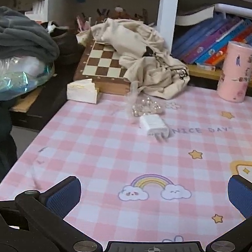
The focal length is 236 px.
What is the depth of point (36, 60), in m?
0.477
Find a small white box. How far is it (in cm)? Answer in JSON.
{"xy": [81, 91], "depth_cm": 53.1}
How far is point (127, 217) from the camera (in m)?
0.291
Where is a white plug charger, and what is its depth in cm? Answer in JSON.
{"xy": [154, 126], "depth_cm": 44.1}
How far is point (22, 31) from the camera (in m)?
0.419
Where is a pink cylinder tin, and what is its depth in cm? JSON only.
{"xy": [236, 70], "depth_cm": 60.7}
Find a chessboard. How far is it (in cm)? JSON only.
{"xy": [104, 61], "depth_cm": 59.5}
